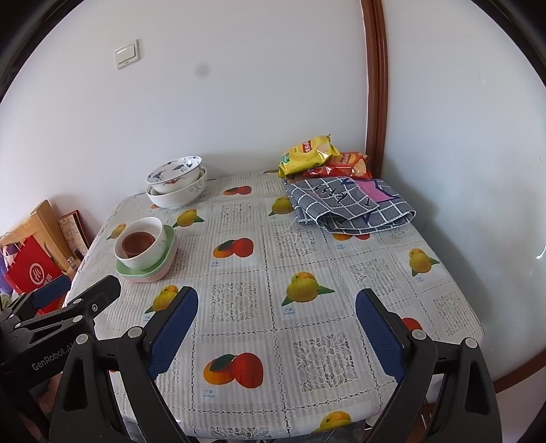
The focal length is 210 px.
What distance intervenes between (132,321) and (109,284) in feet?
0.826

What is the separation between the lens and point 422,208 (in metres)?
0.524

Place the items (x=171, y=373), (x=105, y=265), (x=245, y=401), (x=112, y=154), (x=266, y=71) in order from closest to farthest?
(x=245, y=401) < (x=171, y=373) < (x=105, y=265) < (x=266, y=71) < (x=112, y=154)

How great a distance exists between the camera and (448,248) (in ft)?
1.424

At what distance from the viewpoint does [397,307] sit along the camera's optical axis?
0.285 m

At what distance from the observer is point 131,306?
1.031ft

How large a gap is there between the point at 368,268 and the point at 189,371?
34.1 centimetres

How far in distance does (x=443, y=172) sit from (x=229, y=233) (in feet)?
1.865

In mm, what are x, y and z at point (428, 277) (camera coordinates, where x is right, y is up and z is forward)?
(286, -85, 316)

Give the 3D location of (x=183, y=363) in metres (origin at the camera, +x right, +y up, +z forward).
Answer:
(-0.136, -0.190, 0.240)

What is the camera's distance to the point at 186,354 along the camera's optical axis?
25.2 centimetres

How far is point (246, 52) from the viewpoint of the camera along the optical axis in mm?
456

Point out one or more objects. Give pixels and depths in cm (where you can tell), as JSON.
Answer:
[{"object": "larger white bowl", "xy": [177, 196], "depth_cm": 50.4}, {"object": "small brown bowl", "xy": [137, 241], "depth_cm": 36.3}, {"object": "folded checked cloth", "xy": [348, 208], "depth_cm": 44.8}, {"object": "blue-patterned bowl", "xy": [175, 173]}]

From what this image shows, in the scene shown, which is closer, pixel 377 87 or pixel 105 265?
pixel 105 265

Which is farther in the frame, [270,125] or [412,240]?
[270,125]

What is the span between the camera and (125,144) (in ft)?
1.801

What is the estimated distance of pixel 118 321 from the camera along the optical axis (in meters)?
0.284

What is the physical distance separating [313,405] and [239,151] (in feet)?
2.277
